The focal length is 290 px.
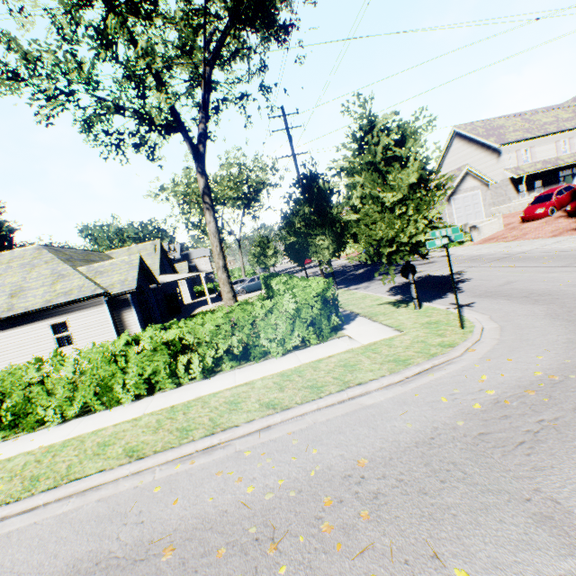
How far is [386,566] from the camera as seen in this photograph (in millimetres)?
2564

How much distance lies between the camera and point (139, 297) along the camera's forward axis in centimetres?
2058

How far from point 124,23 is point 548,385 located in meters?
17.3

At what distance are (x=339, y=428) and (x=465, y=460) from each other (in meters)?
1.77

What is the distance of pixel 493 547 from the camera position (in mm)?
2500

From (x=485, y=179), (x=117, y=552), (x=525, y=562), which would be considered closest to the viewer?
(x=525, y=562)

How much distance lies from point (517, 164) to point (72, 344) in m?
41.9

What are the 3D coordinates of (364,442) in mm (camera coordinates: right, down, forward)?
(1119, 2244, 4188)

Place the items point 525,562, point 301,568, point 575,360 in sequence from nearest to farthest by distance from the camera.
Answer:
point 525,562 < point 301,568 < point 575,360

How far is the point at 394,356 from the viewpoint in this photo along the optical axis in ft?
21.2

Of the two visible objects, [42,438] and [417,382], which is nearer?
[417,382]

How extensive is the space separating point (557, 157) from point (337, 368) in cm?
3990

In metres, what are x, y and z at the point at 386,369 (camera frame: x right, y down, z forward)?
(2.05, 1.69, 5.98)

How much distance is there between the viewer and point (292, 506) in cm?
343

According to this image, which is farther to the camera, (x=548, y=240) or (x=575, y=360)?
(x=548, y=240)

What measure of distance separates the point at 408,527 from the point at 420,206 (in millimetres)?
7287

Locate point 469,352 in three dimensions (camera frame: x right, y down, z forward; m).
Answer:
(3.76, 1.33, 5.97)

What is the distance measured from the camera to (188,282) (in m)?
43.0

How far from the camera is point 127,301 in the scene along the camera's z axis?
55.2 ft

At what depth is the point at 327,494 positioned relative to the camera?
347 cm

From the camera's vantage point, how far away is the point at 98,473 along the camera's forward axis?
16.1 feet

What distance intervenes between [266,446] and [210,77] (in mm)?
16099

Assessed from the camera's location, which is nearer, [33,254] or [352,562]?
[352,562]
